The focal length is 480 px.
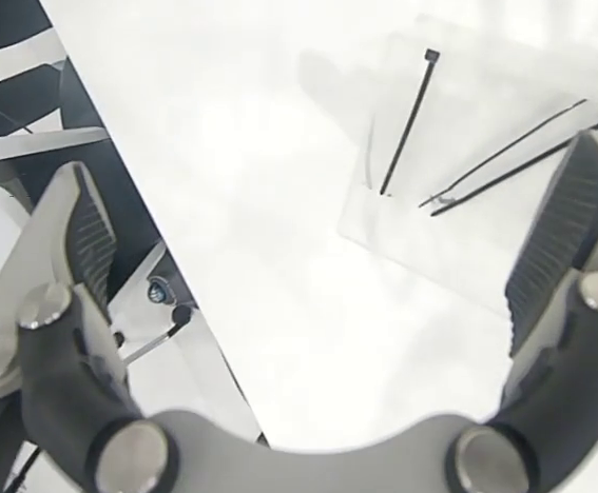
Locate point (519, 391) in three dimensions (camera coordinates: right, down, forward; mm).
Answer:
(32, 20, 75)

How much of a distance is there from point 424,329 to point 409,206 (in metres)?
0.07

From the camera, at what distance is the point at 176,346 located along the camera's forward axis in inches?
66.78

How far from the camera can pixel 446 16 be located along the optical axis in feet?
0.57

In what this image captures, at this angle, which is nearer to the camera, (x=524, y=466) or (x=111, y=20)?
(x=524, y=466)

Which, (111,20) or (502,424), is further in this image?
(111,20)

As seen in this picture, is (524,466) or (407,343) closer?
(524,466)

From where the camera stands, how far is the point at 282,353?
336 mm

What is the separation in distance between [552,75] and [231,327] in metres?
0.26

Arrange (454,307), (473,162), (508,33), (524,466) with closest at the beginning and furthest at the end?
(524,466), (508,33), (473,162), (454,307)

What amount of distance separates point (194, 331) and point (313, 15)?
1.48 metres

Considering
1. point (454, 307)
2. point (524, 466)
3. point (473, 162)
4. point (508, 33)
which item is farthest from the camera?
point (454, 307)

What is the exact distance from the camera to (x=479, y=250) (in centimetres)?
22.3

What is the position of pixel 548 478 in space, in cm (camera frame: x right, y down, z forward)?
(3.1, 2.7, 6.6)

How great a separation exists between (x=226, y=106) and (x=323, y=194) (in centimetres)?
7.4

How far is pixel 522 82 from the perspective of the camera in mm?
174

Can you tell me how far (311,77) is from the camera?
0.725 ft

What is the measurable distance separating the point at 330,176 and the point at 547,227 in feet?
0.52

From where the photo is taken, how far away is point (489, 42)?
17.1cm

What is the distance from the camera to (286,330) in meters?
0.32

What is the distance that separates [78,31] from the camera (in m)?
0.28

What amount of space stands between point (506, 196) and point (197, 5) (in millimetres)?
183

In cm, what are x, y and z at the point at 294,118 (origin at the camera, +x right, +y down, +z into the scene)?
(-0.2, -6.9, 23.9)
